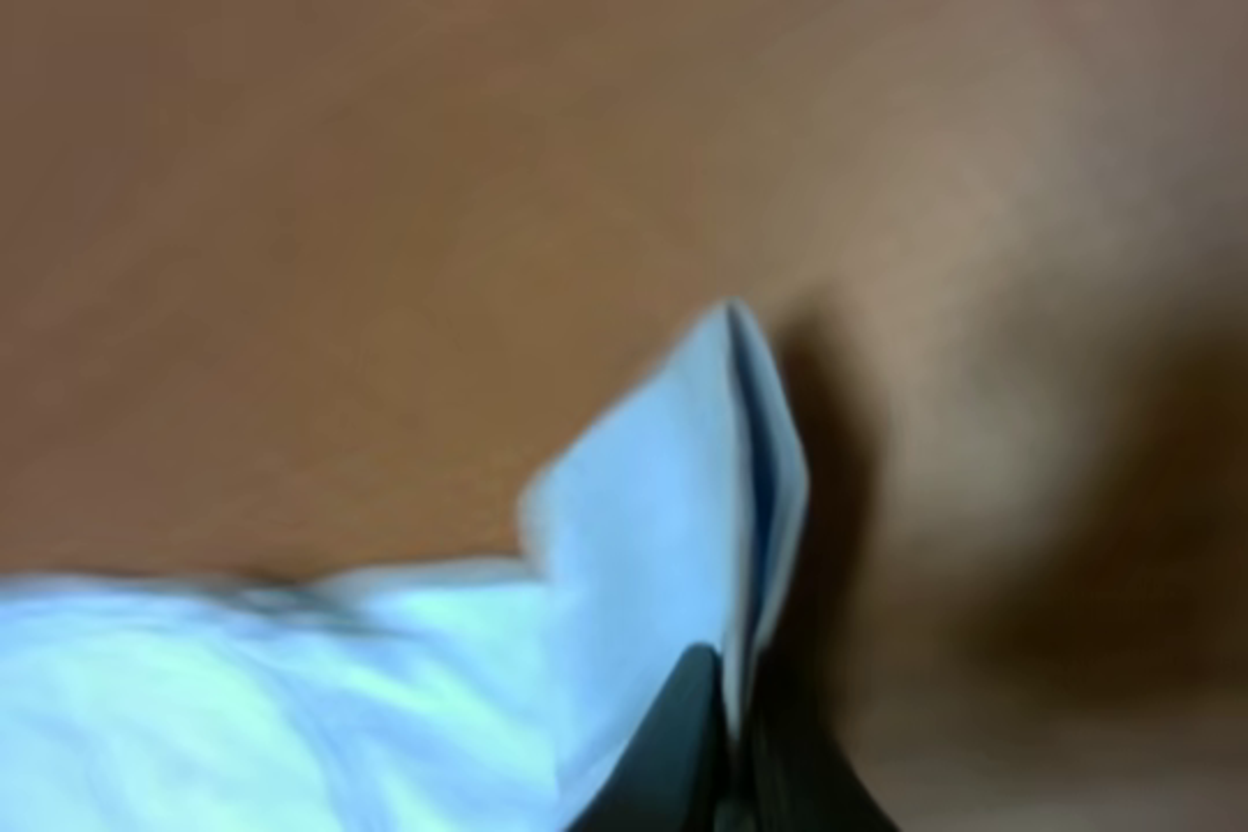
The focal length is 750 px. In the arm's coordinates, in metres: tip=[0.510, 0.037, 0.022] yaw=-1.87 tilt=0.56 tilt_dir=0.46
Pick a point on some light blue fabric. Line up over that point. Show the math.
Light blue fabric: pixel (412, 696)
Spot straight below the gripper: (796, 630)
Offset right in the picture ~ -0.082 m
Offset up in the picture ~ -0.024 m
Picture right, in the arm's axes = (cos(yaw), sin(yaw)) = (cos(-1.87), sin(-1.87)) = (-0.295, -0.956)
Picture up, in the arm's axes = (-sin(yaw), cos(yaw)) = (0.956, -0.295)
Move = offset right * picture right + offset up * picture up = -0.082 * (-0.295, -0.956) + (-0.024) * (0.956, -0.295) = (0.001, 0.085) m
Goal = tip + move = (0.510, 0.037) + (0.001, 0.085) = (0.511, 0.122) m
Length of the move = sqrt(0.001**2 + 0.085**2) = 0.085 m
Lined up before moving (within 0.02 m)? 0.085 >= 0.02, so no
